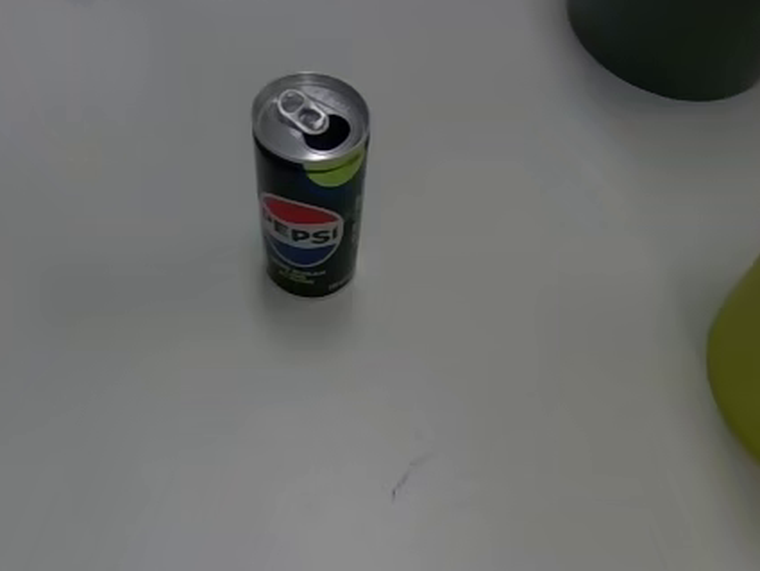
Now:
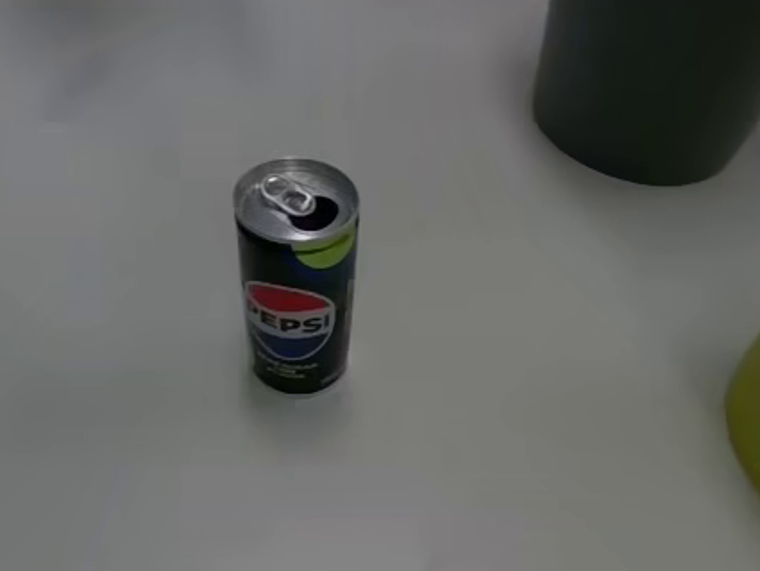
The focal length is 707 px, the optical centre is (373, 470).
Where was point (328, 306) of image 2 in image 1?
[336, 221]
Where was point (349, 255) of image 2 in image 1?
[358, 173]
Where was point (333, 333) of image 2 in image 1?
[341, 244]
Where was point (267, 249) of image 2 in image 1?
[281, 167]
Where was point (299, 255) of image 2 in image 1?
[310, 174]
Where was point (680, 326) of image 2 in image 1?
[679, 252]
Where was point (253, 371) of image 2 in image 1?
[266, 272]
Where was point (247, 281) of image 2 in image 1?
[262, 192]
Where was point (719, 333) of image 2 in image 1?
[716, 262]
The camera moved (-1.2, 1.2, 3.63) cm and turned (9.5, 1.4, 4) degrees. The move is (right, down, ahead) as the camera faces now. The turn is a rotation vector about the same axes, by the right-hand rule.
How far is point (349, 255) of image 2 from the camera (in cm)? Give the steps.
Same point in image 1: (358, 173)
Lens distortion: small
Without the rotation = (358, 173) rotated by (-9.5, -1.4, -4) degrees = (326, 305)
Shift in y = 305 − 255 = 50 px
Pixels from centre = 305 − 470 = -165 px
Depth = (focal length × move down − pixels from centre × move ahead) / shift = (707 × 1.2 − (-165) × 3.63) / 50 = (848.4 − (-598.95)) / 50 = 1447.35 / 50 = 28.9 cm
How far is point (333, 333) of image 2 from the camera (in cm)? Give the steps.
Same point in image 1: (341, 244)
Lens distortion: small
Without the rotation = (341, 244) rotated by (-9.5, -1.4, -4) degrees = (314, 371)
Shift in y = 371 − 333 = 38 px
Pixels from centre = 371 − 470 = -99 px
Depth = (focal length × move down − pixels from centre × move ahead) / shift = (707 × 1.2 − (-99) × 3.63) / 38 = (848.4 − (-359.37)) / 38 = 1207.77 / 38 = 31.8 cm
